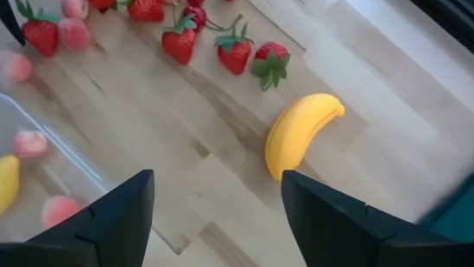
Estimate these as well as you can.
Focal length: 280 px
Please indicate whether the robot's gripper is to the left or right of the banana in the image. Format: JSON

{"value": "left"}

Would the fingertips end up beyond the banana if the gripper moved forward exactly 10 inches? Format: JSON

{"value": true}

